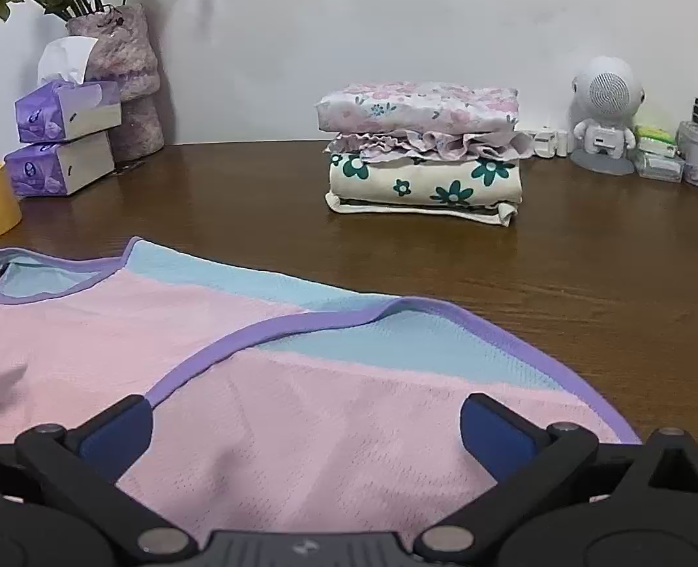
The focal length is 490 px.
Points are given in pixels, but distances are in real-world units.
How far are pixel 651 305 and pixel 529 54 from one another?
384 mm

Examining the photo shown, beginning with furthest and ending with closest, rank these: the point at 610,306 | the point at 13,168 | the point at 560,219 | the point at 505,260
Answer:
the point at 13,168 → the point at 560,219 → the point at 505,260 → the point at 610,306

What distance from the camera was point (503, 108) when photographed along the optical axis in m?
0.361

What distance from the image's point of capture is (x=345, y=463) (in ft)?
0.661

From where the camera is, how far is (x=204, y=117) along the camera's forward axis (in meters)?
0.713

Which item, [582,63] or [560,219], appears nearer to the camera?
[560,219]

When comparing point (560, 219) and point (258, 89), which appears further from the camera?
point (258, 89)

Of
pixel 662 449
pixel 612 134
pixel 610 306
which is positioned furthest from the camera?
pixel 612 134

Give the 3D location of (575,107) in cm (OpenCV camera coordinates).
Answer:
(28.9, -21.8, 53.9)

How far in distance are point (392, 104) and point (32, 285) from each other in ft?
1.118

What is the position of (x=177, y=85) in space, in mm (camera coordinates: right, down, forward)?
(-269, -318, 696)

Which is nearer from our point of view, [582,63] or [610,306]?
[610,306]

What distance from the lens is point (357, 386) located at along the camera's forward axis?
242 millimetres

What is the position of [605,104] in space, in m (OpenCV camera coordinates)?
(0.290, -0.197, 0.464)

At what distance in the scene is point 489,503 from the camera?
6.6 centimetres

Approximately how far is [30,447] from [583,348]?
10.49 inches

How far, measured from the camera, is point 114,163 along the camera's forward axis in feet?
2.154

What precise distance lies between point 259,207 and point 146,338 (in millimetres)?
212

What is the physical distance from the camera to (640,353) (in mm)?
244

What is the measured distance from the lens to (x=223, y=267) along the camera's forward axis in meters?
0.350

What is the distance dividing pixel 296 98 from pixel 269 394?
0.523 meters

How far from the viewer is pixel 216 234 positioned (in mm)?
417

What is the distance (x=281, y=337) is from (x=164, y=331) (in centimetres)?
7.7
